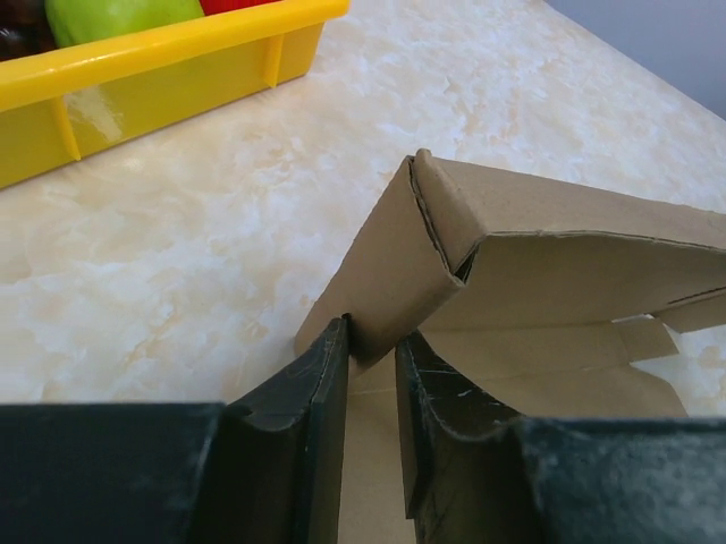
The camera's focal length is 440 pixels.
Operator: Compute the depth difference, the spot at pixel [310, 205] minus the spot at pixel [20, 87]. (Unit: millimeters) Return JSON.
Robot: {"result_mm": 92}
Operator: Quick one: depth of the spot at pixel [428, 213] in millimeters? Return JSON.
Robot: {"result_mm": 111}
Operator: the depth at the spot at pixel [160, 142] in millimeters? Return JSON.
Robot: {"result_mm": 244}
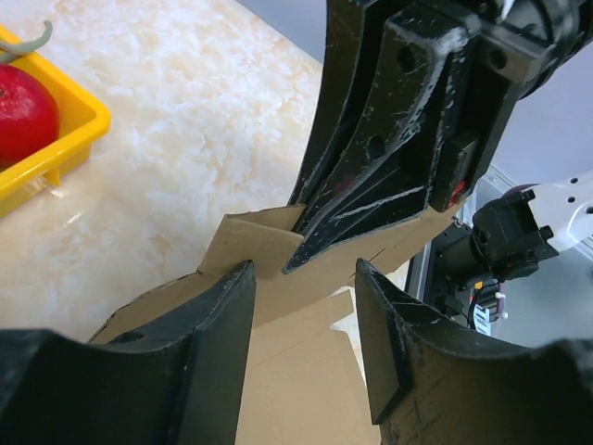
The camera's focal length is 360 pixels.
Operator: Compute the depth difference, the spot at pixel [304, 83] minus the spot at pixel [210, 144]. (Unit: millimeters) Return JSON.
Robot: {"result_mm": 139}
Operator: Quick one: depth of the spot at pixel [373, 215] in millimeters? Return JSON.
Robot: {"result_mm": 182}
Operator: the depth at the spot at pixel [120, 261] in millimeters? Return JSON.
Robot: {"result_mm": 319}
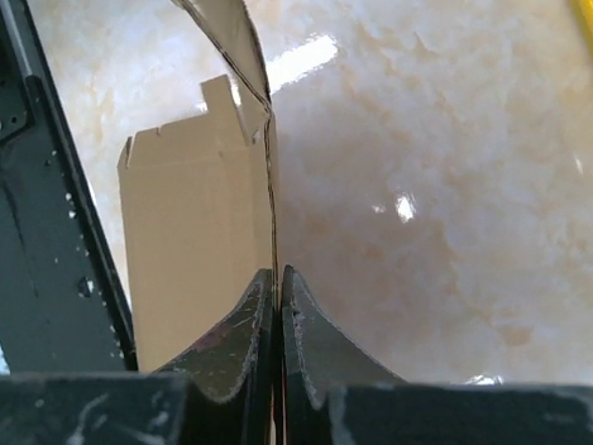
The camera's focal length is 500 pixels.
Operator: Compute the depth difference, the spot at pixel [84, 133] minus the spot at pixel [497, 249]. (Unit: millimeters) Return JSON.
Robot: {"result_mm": 97}
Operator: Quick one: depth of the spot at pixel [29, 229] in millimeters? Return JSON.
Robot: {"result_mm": 449}
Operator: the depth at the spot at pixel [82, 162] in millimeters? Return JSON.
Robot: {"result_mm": 443}
